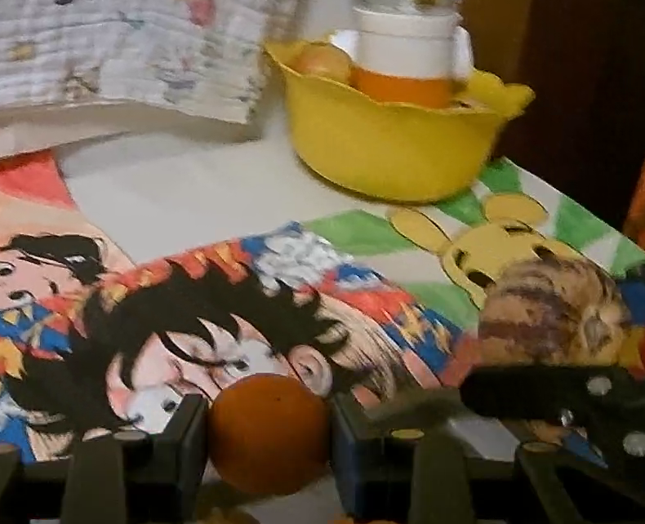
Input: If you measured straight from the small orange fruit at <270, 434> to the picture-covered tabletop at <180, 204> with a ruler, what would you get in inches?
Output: Looks like 13.0 inches.
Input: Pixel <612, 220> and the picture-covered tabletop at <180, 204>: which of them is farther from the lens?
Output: Pixel <612, 220>.
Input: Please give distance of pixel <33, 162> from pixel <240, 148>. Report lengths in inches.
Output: Around 7.4 inches.
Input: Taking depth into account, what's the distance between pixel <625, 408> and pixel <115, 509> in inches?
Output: That's roughly 4.9 inches.
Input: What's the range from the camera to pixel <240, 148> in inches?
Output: About 21.2 inches from the camera.
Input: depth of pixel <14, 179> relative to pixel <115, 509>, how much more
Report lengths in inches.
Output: Something like 13.2 inches.
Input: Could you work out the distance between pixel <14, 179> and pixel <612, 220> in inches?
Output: Somewhere around 27.0 inches.
